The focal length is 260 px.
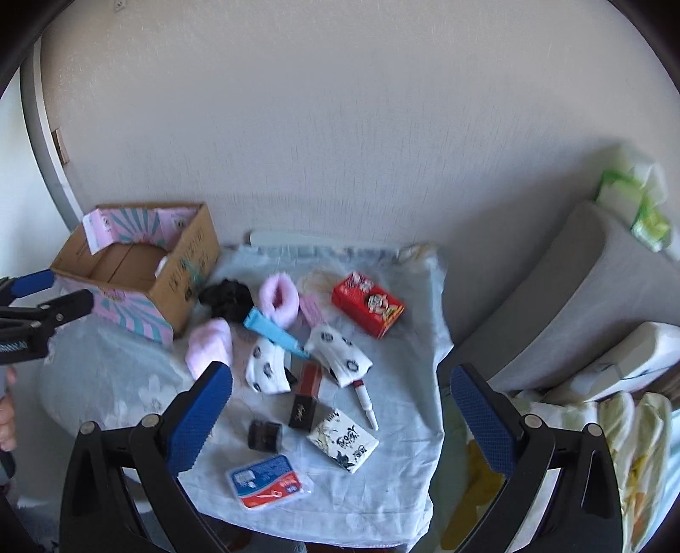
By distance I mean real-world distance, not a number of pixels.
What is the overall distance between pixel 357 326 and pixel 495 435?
0.293 metres

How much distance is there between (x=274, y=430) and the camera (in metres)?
0.239

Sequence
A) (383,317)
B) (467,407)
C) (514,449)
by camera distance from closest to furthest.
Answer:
(514,449), (467,407), (383,317)

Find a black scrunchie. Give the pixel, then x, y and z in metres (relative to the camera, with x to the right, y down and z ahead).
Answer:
(225, 296), at (-0.155, 0.019, 0.337)

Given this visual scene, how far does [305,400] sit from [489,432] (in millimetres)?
236

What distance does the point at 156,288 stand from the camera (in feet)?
0.847

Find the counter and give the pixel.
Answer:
[408, 481]

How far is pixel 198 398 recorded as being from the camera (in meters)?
0.076

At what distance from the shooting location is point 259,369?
274 millimetres

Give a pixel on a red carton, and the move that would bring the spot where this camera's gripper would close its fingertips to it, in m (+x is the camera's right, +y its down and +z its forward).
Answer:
[368, 304], offset (0.038, -0.007, 0.213)

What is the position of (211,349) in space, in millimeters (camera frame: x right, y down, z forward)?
(-145, 76, 265)

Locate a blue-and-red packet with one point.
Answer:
(268, 481)

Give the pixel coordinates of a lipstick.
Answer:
[307,396]

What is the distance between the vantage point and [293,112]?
278 mm

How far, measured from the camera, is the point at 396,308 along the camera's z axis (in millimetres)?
344

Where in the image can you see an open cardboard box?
(140, 277)

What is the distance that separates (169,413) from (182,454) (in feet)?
0.047

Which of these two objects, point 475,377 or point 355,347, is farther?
point 355,347

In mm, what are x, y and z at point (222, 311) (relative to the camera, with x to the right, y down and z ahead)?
(-160, 40, 334)

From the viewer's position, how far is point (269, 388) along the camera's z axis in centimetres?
27.1

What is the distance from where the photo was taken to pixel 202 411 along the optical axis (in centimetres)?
7.6

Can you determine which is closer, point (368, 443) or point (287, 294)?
point (368, 443)
